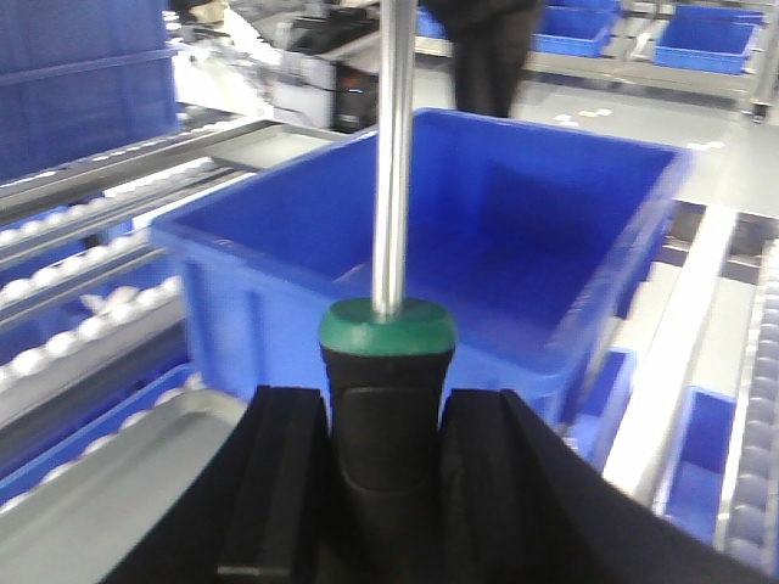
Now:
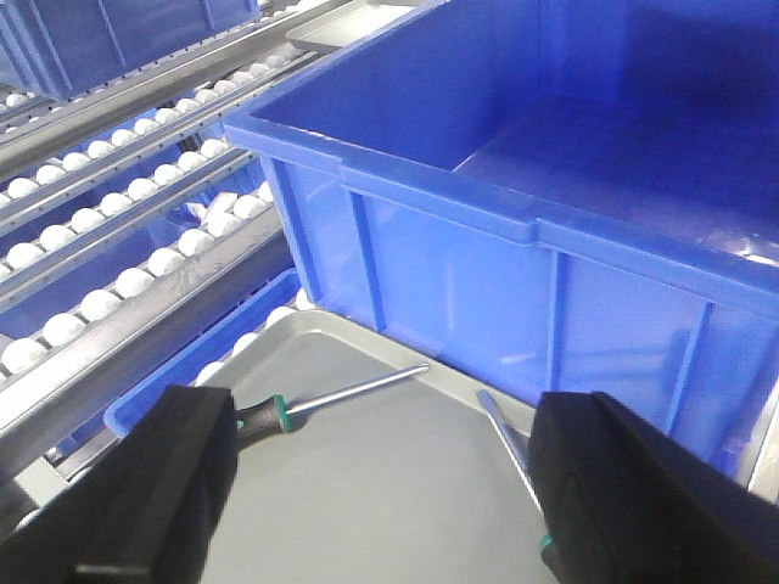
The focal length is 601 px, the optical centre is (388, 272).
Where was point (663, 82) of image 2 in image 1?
[512, 222]
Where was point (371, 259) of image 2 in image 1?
[261, 346]
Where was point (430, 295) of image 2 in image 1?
[307, 376]
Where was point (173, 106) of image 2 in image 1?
[86, 204]
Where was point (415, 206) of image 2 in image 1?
[297, 301]
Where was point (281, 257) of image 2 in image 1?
[180, 345]
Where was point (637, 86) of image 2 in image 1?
[493, 224]
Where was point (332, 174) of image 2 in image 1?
[235, 274]
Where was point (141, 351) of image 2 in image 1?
[36, 423]
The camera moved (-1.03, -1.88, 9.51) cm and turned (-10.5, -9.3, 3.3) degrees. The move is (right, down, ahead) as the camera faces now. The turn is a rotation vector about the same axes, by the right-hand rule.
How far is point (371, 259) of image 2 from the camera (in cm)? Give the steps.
Match in image 1: (261, 346)
Lens distortion: small
With the camera's turn undone = (261, 346) rotated by (10.5, 9.3, -3.3) degrees = (362, 239)
Disparity in y = 239 - 259 = -20 px
Pixels from centre = 239 - 272 = -33 px
Depth = (focal length * move down - pixels from centre * move ahead) / disparity = (601 * (-1.88) - (-33) * 9.51) / (-20) = (-1129.88 - (-313.83)) / (-20) = -816.05 / (-20) = 40.8 cm
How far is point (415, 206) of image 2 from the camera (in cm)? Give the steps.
Match in image 1: (297, 301)
Lens distortion: small
With the camera's turn undone = (297, 301) rotated by (10.5, 9.3, -3.3) degrees = (394, 193)
Disparity in x = 394 - 415 = -21 px
Pixels from centre = 394 - 388 = 6 px
Depth = (focal length * move right - pixels from centre * move ahead) / disparity = (601 * (-1.03) - 6 * 9.51) / (-21) = (-619.03 - 57.06) / (-21) = -676.09 / (-21) = 32.2 cm
